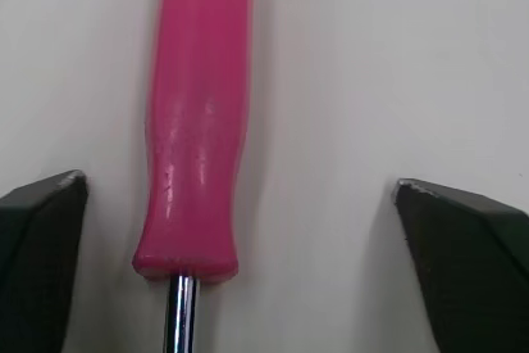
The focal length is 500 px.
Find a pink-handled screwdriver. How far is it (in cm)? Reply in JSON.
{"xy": [197, 104], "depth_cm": 9.2}
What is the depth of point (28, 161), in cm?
10.3
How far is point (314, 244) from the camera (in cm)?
9.7
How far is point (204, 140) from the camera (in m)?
0.090
